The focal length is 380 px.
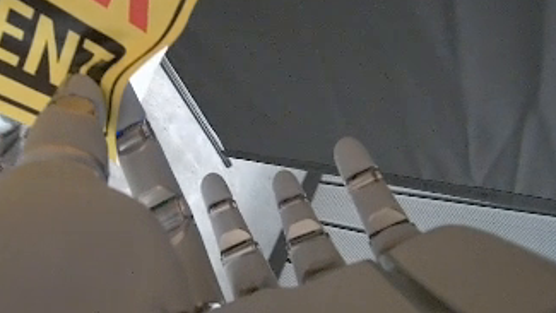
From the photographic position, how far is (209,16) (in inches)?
28.49

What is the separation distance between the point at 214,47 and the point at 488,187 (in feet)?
1.800

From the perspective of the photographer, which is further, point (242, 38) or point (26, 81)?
point (242, 38)

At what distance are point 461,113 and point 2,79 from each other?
64.6 cm

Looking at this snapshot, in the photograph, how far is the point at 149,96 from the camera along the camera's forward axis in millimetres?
968

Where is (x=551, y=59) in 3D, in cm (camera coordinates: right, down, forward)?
(31.6, -10.2, 53.8)

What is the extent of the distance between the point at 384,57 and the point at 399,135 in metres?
0.157

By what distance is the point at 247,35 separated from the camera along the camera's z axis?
0.720 meters

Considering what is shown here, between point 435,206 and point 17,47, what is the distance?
1.454 meters

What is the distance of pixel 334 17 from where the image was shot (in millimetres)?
619

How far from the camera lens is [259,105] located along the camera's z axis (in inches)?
33.56

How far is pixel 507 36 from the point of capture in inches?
21.26

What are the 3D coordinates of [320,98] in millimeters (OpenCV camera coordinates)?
(71, -97, 755)

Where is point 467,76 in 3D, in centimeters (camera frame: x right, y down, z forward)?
(25.3, -9.7, 59.9)

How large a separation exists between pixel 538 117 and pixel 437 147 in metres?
0.149

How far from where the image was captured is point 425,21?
1.861ft

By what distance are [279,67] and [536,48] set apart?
0.368 metres

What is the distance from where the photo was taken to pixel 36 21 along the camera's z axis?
0.109 meters

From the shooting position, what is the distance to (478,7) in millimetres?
528
